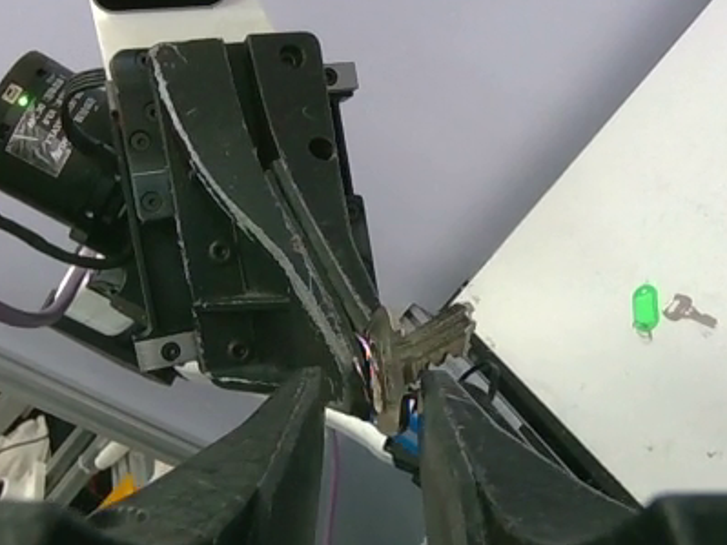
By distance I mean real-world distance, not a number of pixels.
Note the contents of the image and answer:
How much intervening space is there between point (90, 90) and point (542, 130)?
2.133ft

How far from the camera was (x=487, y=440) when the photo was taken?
10.2 cm

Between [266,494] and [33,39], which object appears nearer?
[266,494]

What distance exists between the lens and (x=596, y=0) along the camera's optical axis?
79.4cm

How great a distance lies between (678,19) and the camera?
83.8 centimetres

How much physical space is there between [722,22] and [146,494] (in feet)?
2.764

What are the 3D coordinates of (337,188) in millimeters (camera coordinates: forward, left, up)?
(195, 7, 23)

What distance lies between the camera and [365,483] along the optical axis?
78.1 cm

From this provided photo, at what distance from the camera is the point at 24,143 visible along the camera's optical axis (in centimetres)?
27.6

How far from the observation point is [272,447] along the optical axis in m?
0.098

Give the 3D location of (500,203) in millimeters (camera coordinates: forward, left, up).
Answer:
(863, -165, 83)

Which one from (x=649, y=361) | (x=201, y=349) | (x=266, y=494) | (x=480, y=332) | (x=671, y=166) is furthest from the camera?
(x=480, y=332)

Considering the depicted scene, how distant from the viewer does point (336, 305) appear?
0.539 ft

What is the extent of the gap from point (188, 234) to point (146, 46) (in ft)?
0.200

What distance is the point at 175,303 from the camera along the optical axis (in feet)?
0.735

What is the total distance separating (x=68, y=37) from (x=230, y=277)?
52.7cm

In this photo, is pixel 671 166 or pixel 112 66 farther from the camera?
pixel 671 166

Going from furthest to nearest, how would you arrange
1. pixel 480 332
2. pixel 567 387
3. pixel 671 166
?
1. pixel 480 332
2. pixel 671 166
3. pixel 567 387

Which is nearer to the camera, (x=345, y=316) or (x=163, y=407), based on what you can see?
(x=345, y=316)

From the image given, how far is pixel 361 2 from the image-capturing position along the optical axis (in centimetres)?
71.1

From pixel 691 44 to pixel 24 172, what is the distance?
0.727 m

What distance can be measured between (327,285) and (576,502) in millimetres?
99

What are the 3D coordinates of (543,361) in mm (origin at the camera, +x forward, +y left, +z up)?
(694, -176, -87)
